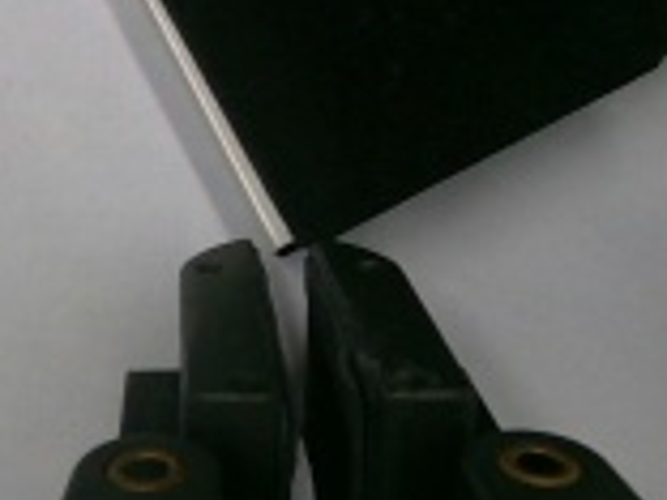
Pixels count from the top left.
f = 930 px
Q1. Find the depth of the point at [23, 429].
(A) 33 millimetres
(B) 62 millimetres
(C) 17 millimetres
(D) 118 millimetres
A1. D

Q2. Tell me the distance from the viewpoint to the point at [609, 134].
(A) 125 millimetres
(B) 1310 millimetres
(C) 274 millimetres
(D) 599 millimetres
A2. A

Q3. How far off is the point at [185, 79] from whoever took this picture?
(A) 316 millimetres
(B) 198 millimetres
(C) 124 millimetres
A3. C

Q4. How far back from the lens is the point at [271, 36]?
(A) 623 millimetres
(B) 202 millimetres
(C) 115 millimetres
(D) 355 millimetres
A4. C

Q5. Give me the range from the camera to the point at [40, 288].
(A) 120 millimetres
(B) 298 millimetres
(C) 189 millimetres
A5. A

Q6. Range to the point at [134, 232]?
(A) 121 millimetres
(B) 77 millimetres
A6. A

Q7. Estimate the distance from the camera to the point at [352, 2].
(A) 162 millimetres
(B) 116 millimetres
A7. B

Q8. How long would a straight line from the point at [40, 288] to the point at [609, 134] be?
(A) 149 millimetres
(B) 77 millimetres
(C) 40 millimetres
(D) 20 millimetres
A8. B

